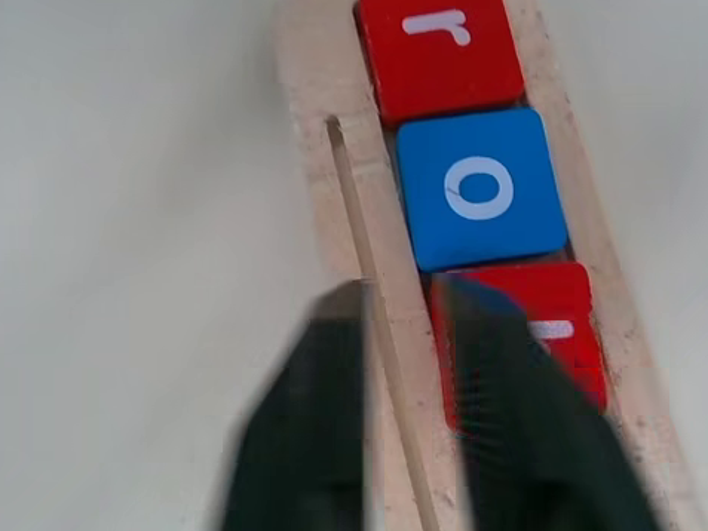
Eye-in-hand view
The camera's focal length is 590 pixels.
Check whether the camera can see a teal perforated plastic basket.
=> no
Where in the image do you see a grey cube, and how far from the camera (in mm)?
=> There isn't a grey cube in this view.
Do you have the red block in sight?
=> yes
